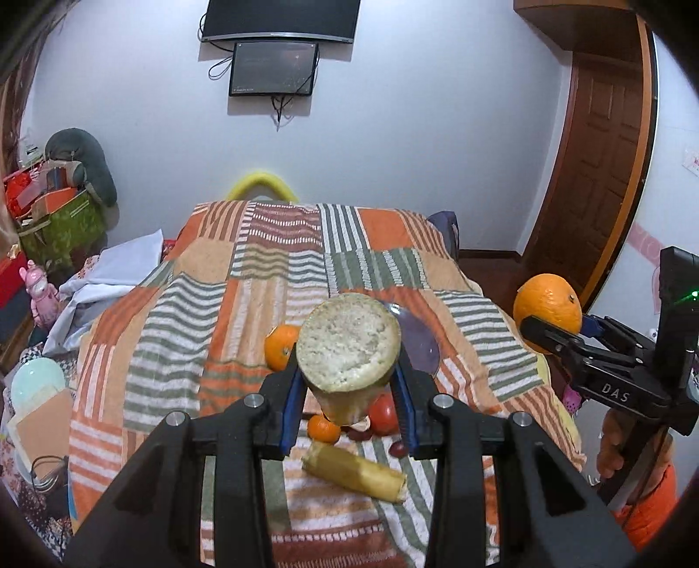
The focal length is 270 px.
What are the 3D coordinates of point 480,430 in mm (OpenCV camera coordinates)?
(38, 44, 64)

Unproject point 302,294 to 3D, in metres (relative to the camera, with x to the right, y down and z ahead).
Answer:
(-0.085, 0.022, 0.464)

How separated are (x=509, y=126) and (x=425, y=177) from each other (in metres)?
0.769

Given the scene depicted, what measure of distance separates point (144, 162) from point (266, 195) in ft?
2.385

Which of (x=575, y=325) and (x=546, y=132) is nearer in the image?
(x=575, y=325)

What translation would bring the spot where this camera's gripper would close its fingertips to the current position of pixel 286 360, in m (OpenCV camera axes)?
(-0.077, 0.061, 0.177)

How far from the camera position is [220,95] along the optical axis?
0.942 meters

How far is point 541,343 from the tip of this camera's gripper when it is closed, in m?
0.133

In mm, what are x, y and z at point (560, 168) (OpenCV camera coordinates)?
(1612, -867, 1461)

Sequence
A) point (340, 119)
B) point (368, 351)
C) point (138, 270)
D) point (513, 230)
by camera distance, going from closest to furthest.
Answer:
point (368, 351)
point (138, 270)
point (340, 119)
point (513, 230)

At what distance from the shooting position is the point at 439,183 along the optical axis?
4.997 feet

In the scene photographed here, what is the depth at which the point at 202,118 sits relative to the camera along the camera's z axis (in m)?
0.980

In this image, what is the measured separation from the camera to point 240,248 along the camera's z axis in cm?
51.5

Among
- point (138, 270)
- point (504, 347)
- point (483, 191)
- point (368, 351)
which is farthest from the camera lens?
point (483, 191)

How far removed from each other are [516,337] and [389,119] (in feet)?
4.079

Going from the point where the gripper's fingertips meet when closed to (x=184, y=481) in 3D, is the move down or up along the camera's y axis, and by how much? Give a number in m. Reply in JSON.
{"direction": "down", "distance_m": 0.018}

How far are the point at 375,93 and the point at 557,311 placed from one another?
4.528ft

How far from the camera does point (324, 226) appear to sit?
0.659m

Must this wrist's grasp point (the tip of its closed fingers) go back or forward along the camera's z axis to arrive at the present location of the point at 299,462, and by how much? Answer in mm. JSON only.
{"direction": "forward", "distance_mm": 100}

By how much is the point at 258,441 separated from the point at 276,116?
137.0 cm

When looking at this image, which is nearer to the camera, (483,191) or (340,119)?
(340,119)

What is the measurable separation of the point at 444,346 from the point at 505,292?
1.541 metres

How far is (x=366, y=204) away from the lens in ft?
4.923

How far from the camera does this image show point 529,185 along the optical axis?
168.6 centimetres

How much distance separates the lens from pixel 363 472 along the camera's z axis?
0.680 ft

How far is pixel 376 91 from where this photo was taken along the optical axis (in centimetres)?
111.8
